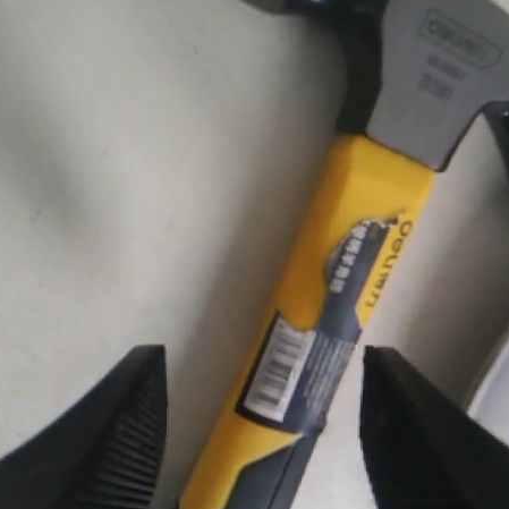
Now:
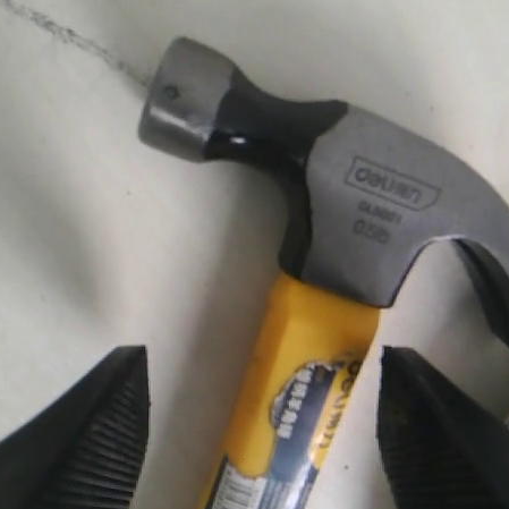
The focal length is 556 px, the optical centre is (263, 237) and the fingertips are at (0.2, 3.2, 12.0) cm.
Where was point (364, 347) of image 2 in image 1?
[416, 208]
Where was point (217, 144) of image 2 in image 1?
out of view
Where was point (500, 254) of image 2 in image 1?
out of view
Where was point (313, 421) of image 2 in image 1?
[364, 276]
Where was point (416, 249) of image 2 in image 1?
[474, 110]
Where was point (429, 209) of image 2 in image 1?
[490, 69]
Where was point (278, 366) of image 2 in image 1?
[335, 222]
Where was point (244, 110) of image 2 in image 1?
out of view
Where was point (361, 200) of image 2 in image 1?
[430, 53]
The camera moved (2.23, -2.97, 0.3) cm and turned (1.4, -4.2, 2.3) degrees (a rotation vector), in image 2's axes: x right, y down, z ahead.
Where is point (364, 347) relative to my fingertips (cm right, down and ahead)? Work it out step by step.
Match in image 1: (416, 208)
Lens distortion: small
Corrected for the turn = (416, 208) rotated by (-1.4, 4.2, -2.3) degrees = (460, 214)
Shift in y = 214 - 347 = -133 px
Pixels from centre = 214 - 237 = -23 px
Depth = (focal length * move down - pixels from centre * move ahead) / shift = (556 * (-2.97) - (-23) * 0.3) / (-133) = (-1651.32 - (-6.9)) / (-133) = -1644.42 / (-133) = 12.4 cm
Right of the camera = (x - centre x) * depth / focal length = (364 - 263) * 12.4 / 556 = 2.3 cm
Down from the camera = (y - centre y) * depth / focal length = (347 - 237) * 12.4 / 556 = 2.5 cm
From the fingertips = (right, down, depth) - fingertips = (2.3, 2.5, 12.4) - (0.2, 3.2, 12.0) = (2.1, -0.7, 0.4) cm
Between the fingers? maybe
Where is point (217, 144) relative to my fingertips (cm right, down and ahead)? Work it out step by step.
Match in image 1: out of view, so can't triangulate
Depth by eye ≈ 11.0 cm
Right of the camera = (x - centre x) * depth / focal length = (217 - 263) * 11.0 / 556 = -0.9 cm
Down from the camera = (y - centre y) * depth / focal length = (144 - 237) * 11.0 / 556 = -1.8 cm
From the fingertips = (right, down, depth) - fingertips = (-0.9, -1.8, 11.0) - (0.2, 3.2, 12.0) = (-1.1, -5.0, -1.0) cm
Between the fingers? no
